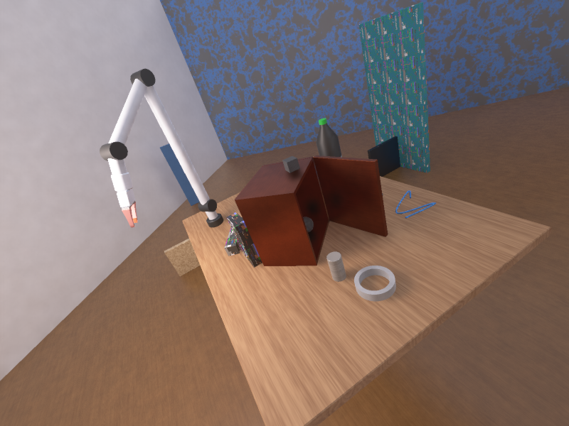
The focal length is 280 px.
The distance between the lens and point x=156, y=113 is 102 cm.
The box located at x=244, y=238 lies at a distance from point x=343, y=197 of about 35 cm.
From the look of it, the cylinder located at x=336, y=266 is 74 cm from the camera.
The camera is separated from the box located at x=244, y=238 by 88 cm.
From the look of it, point x=321, y=191 is 96 cm from the camera.
Along the optical axis, point x=383, y=187 is offset behind point x=323, y=170 by 22 cm.
Between point x=498, y=304 and point x=343, y=197, the one lying at greater depth is point x=498, y=304.
Point x=348, y=241 has a depth from the camera of 90 cm.
